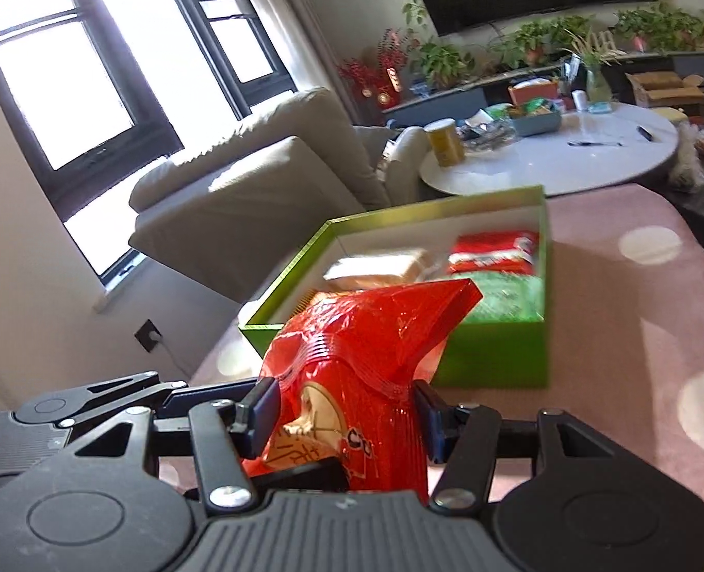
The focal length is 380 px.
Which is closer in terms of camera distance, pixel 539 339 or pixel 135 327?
pixel 539 339

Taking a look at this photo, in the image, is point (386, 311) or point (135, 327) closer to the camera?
point (386, 311)

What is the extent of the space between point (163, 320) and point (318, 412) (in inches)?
50.65

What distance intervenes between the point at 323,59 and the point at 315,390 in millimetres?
2604

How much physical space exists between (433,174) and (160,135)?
1.122 metres

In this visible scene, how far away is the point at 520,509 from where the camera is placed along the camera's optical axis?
49 mm

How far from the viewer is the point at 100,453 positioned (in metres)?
0.066

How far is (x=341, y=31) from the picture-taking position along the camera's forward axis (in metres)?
2.227

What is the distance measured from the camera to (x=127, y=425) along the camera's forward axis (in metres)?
0.076

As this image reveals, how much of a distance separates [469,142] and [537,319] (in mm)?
954

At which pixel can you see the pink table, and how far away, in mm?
(649, 313), 243 mm

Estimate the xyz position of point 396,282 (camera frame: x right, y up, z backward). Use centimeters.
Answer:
(4.4, 0.3, -38.1)

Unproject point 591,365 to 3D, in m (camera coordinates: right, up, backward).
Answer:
(0.178, -0.057, -0.239)

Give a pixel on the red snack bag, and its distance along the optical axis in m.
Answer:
(365, 365), 0.121 m

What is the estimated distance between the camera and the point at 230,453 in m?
0.070

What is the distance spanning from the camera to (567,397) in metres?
0.230

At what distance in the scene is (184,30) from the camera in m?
1.557

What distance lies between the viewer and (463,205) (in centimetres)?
40.4
